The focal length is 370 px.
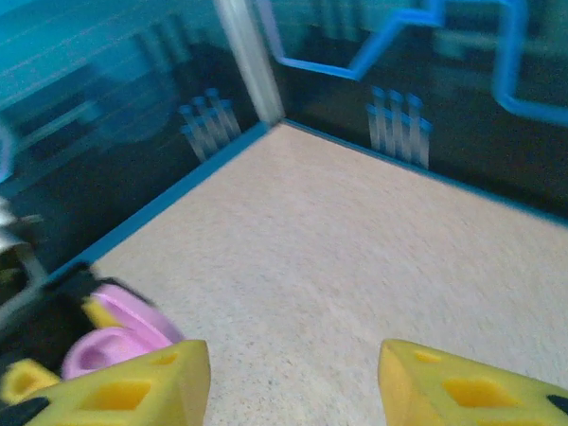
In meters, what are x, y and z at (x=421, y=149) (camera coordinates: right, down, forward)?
(0.245, -0.114, 0.658)

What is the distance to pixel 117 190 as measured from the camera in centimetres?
79.6

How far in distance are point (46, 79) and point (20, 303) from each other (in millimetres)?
556

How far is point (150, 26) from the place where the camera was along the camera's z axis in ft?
2.333

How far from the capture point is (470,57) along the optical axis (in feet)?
1.603

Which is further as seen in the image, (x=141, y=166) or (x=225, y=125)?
(x=225, y=125)

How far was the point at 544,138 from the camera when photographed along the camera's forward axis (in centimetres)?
47.9

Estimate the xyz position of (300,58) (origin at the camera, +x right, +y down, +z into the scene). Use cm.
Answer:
(3.4, -31.6, 76.0)

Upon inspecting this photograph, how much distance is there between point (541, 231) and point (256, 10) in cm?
66.6

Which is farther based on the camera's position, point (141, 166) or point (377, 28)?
point (141, 166)

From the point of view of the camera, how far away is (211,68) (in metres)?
0.823

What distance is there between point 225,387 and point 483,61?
544 millimetres

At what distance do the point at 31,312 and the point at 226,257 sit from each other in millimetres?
429

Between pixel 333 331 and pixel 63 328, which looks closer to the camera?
pixel 63 328

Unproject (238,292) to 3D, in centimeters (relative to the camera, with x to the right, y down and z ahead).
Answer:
(-7.3, 12.5, 58.6)

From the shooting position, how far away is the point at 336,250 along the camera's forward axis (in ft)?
1.933

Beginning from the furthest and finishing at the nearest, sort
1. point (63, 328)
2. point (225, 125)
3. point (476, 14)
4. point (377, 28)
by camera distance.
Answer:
point (225, 125), point (377, 28), point (476, 14), point (63, 328)

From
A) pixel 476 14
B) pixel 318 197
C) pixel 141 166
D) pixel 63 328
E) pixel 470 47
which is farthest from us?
pixel 141 166

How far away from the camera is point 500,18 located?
43.3cm

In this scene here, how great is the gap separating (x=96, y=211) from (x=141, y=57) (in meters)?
0.327

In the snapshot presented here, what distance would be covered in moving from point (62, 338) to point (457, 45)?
1.795 feet

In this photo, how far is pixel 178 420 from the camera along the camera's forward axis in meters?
0.070

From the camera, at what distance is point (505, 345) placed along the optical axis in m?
0.421
